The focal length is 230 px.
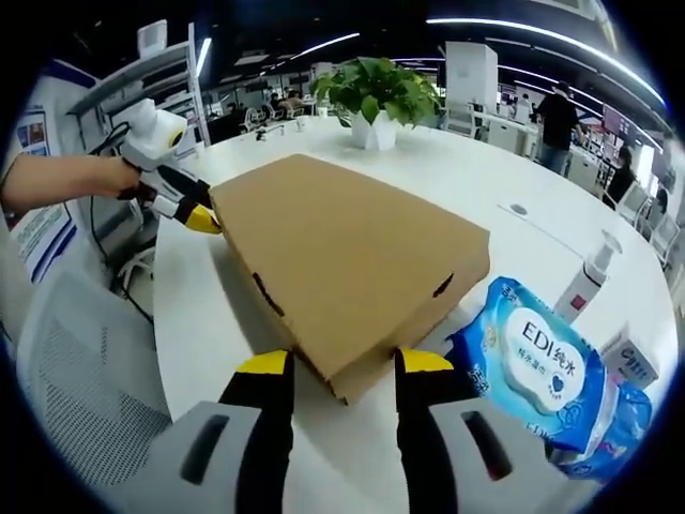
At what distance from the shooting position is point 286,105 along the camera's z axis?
468.9cm

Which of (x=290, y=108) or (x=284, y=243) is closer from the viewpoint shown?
(x=284, y=243)

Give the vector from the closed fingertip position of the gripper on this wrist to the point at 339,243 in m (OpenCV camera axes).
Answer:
(-0.014, -0.062, 0.018)

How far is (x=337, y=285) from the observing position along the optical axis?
0.395 feet

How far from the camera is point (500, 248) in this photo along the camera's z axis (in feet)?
0.856

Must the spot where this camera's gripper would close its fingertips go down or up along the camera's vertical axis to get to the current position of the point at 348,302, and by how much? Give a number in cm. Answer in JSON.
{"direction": "up", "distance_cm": 3.1}

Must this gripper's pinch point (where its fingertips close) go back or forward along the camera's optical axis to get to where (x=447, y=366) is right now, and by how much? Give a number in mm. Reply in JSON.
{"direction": "back", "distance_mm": 46}

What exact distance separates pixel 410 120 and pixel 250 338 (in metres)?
0.663

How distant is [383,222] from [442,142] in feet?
2.439

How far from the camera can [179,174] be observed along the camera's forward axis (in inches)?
9.49

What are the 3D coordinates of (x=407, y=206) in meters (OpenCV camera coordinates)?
(0.051, -0.038, 0.174)

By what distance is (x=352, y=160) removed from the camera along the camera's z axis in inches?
21.98

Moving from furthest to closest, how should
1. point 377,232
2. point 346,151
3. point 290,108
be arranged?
point 290,108, point 346,151, point 377,232

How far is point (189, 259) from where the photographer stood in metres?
0.293

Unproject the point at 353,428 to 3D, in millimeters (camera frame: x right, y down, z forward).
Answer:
(7, 129, 129)

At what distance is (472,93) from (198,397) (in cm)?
577.6

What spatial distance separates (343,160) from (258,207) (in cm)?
42.4

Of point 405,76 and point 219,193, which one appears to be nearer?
point 219,193

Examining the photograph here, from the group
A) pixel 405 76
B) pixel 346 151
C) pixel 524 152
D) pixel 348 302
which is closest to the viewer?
pixel 348 302

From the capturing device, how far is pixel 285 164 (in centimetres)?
28.8

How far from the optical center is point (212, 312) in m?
0.219

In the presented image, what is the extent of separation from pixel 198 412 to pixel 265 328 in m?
0.158

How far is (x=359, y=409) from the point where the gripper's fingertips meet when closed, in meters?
0.065

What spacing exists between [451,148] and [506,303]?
68.1 centimetres

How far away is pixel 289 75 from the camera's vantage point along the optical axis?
4838 mm

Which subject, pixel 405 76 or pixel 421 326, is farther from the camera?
pixel 405 76

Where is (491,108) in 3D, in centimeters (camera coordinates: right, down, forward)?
(337.0, -328.6, 349.6)
